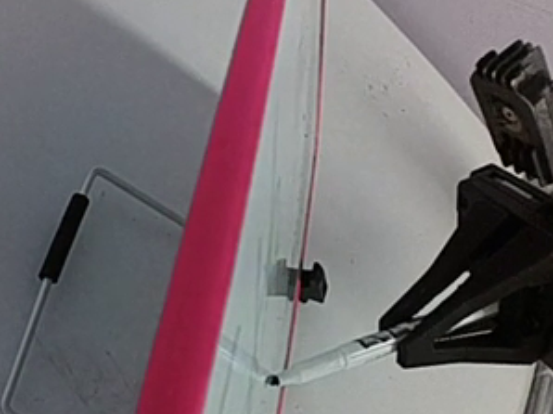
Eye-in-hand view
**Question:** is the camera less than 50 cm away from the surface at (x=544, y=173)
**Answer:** Yes.

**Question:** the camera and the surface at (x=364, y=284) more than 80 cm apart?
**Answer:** No.

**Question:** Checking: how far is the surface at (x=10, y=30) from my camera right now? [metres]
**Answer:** 0.383 m.

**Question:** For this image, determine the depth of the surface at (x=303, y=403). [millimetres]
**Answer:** 379 mm.

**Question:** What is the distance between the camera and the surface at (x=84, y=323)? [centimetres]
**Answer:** 31.7 cm.

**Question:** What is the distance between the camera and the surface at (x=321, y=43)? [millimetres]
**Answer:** 601 mm.

